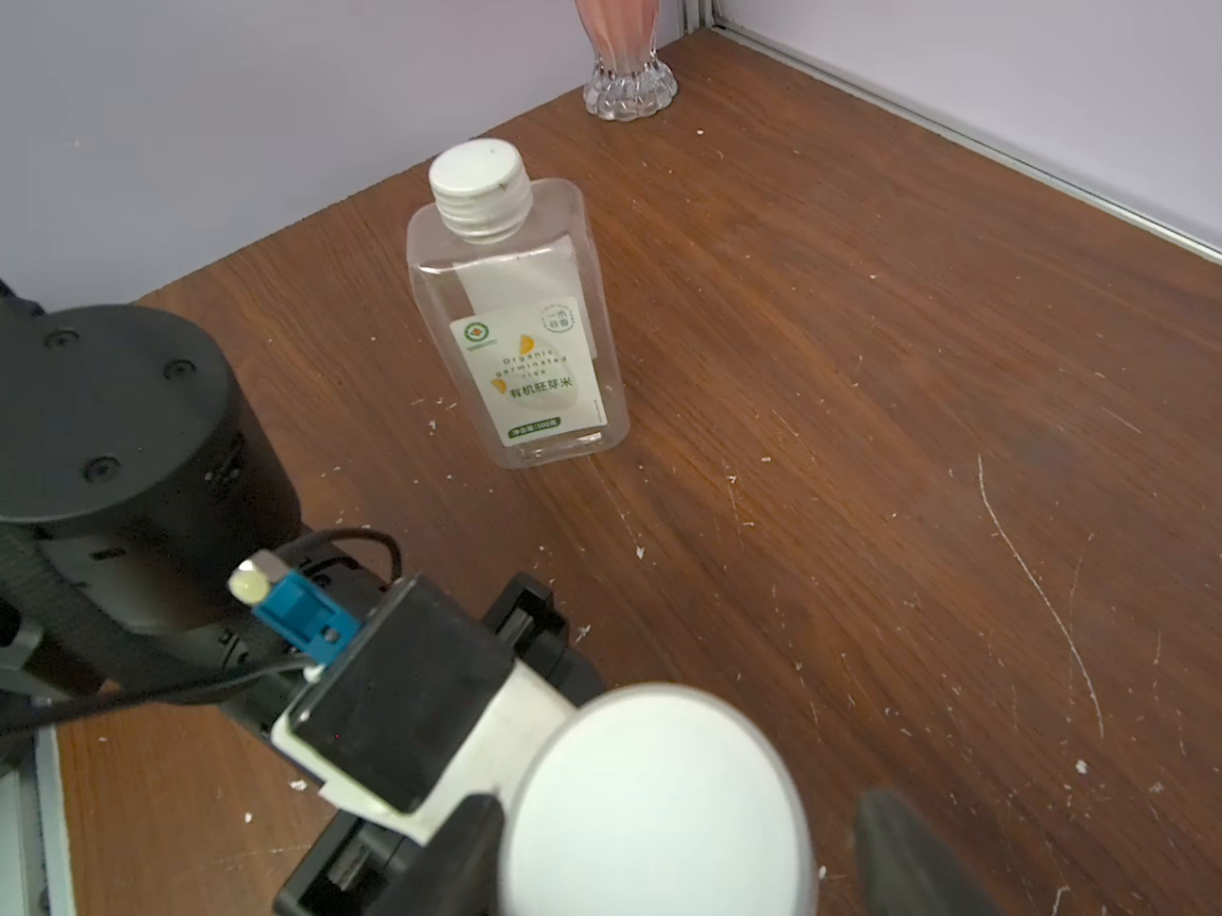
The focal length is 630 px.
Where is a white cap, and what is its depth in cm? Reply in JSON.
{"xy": [479, 184], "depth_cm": 25.7}
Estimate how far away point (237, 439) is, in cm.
15.8
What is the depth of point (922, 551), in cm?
32.9
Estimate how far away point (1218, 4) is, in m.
0.381
